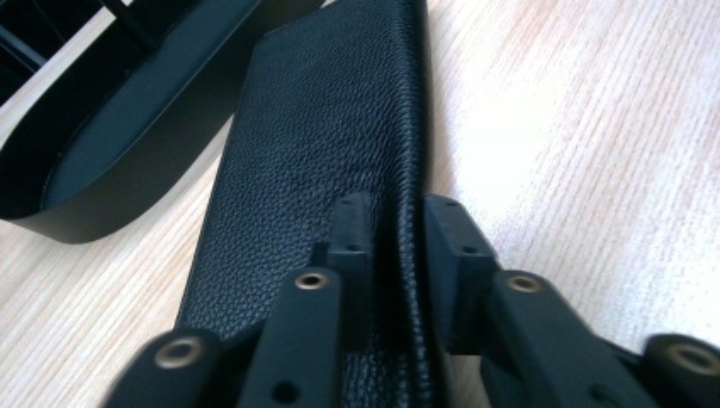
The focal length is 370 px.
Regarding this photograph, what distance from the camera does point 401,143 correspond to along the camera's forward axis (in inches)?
4.46

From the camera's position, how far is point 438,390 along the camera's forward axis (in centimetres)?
7.7

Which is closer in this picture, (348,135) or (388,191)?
(388,191)

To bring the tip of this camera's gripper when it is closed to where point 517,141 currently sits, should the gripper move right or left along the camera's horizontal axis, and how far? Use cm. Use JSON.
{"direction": "right", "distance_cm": 4.6}

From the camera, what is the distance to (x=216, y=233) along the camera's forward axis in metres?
0.127

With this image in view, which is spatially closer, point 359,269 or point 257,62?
point 359,269

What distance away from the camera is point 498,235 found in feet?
0.384

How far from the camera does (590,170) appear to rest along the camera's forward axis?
11.5 centimetres

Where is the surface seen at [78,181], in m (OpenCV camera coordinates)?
(-0.188, -0.016, 0.244)

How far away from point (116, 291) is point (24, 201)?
0.393 ft

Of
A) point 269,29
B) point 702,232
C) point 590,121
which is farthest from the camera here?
point 269,29

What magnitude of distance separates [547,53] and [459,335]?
0.121 metres

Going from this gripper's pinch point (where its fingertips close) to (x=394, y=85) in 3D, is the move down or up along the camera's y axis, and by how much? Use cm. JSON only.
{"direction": "up", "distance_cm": 5.0}

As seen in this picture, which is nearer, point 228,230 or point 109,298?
point 228,230

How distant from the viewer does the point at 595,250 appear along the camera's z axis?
104 millimetres

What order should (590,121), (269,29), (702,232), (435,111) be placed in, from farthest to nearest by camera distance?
1. (269,29)
2. (435,111)
3. (590,121)
4. (702,232)

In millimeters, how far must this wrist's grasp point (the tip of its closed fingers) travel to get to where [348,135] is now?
37

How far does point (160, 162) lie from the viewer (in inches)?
7.43

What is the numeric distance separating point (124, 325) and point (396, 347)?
14.1cm

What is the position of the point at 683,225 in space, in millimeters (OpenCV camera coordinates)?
(87, 6, 98)

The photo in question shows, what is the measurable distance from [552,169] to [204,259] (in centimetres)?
11.8

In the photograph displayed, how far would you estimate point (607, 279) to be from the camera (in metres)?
0.099

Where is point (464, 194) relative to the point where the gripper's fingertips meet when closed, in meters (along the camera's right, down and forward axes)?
(0.027, -0.011, 0.015)

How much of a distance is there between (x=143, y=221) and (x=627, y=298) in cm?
21.1

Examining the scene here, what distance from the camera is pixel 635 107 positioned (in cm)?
11.9

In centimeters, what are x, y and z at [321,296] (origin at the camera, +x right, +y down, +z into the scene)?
(-0.7, 1.6, 6.4)

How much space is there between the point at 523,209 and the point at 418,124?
4.3cm
